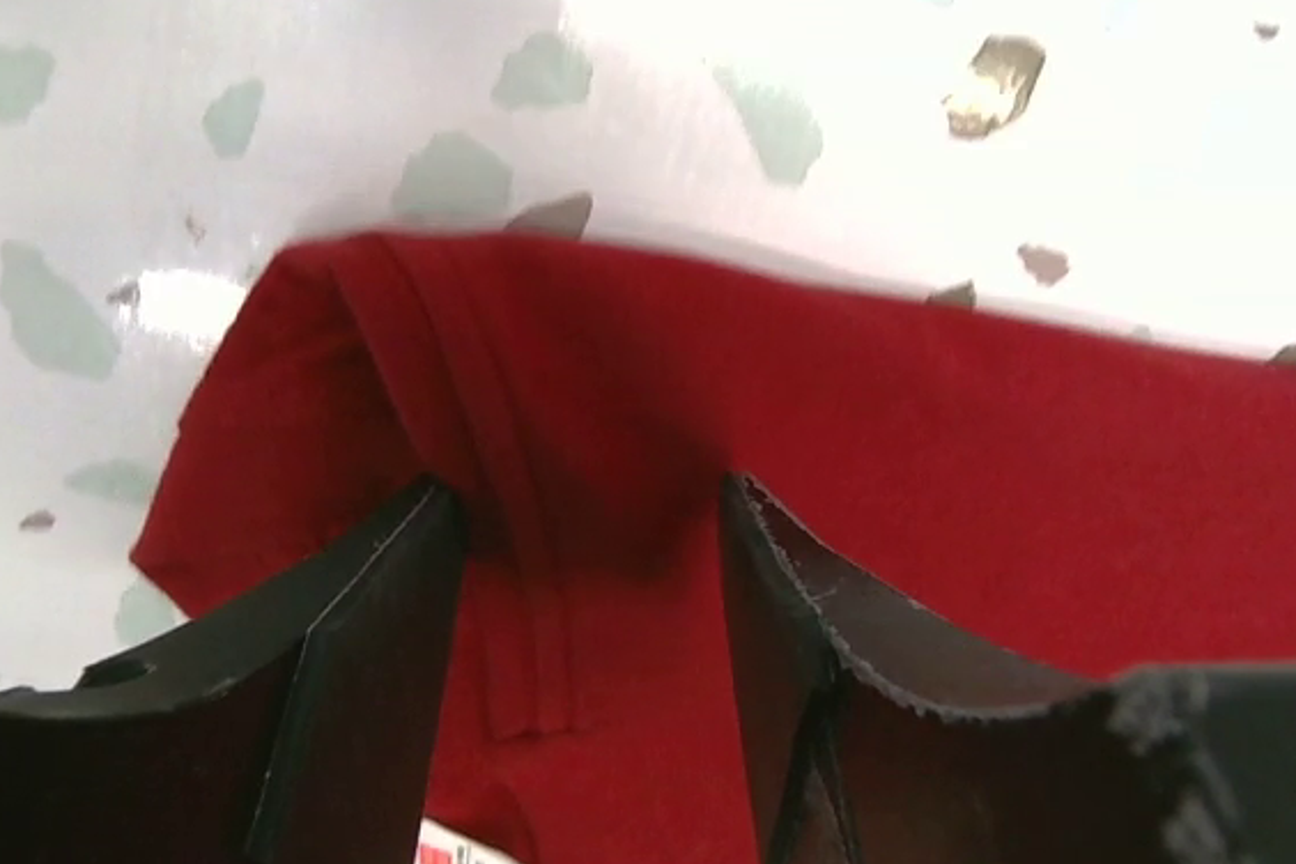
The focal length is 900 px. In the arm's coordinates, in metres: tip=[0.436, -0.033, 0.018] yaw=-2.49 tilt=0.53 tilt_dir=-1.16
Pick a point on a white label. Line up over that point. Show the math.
White label: at (446, 849)
Where the gripper would land: (588, 488)
Gap right in the image ≈ -0.027 m
Gap up in the image ≈ -0.079 m
Image right, in the arm's axes = (cos(yaw), sin(yaw)) = (cos(-2.49), sin(-2.49)) = (-0.795, -0.606)
Image up, in the arm's axes = (-sin(yaw), cos(yaw)) = (0.606, -0.795)
Move = gap right × image right + gap up × image up = -0.027 × (-0.795, -0.606) + (-0.079) × (0.606, -0.795) = (-0.026, 0.079) m
Target = tip + move = (0.436, -0.033) + (-0.026, 0.079) = (0.410, 0.046) m
Distance to move = √((-0.026)² + 0.079²) = 0.083 m
Lined up before moving (within 0.02 m)? 0.083 ≥ 0.02, so no
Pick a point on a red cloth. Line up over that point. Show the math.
Red cloth: at (1099, 504)
Where the gripper would land: (588, 488)
Gap right in the image ≈ 0.098 m
Gap up in the image ≈ -0.012 m
Image right, in the arm's axes = (cos(yaw), sin(yaw)) = (cos(-2.49), sin(-2.49)) = (-0.795, -0.606)
Image up, in the arm's axes = (-sin(yaw), cos(yaw)) = (0.606, -0.795)
Move = gap right × image right + gap up × image up = 0.098 × (-0.795, -0.606) + (-0.012) × (0.606, -0.795) = (-0.085, -0.050) m
Target = tip + move = (0.436, -0.033) + (-0.085, -0.050) = (0.351, -0.083) m
Distance to move = √((-0.085)² + (-0.050)²) = 0.099 m
Lined up before moving (within 0.02 m)? 0.099 ≥ 0.02, so no
